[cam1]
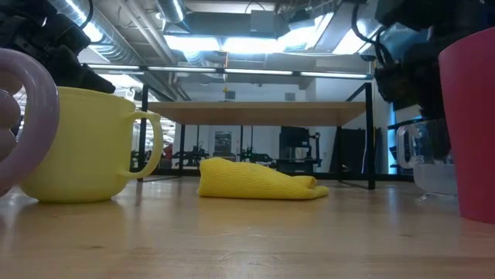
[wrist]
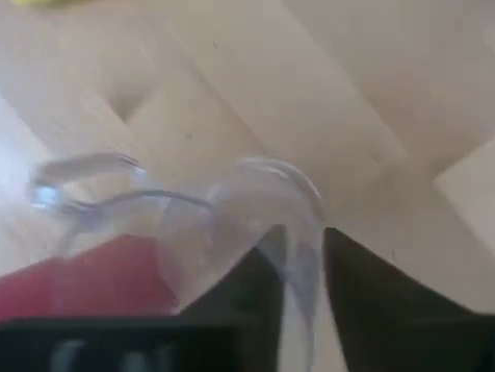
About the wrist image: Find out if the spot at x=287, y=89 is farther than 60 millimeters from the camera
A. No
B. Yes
B
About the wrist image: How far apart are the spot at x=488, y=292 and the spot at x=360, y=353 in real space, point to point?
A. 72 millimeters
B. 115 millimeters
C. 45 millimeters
B
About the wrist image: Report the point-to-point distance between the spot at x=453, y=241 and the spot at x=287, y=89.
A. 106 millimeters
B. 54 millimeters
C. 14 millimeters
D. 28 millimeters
A
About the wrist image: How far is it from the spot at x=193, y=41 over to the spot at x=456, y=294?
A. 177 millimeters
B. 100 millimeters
A
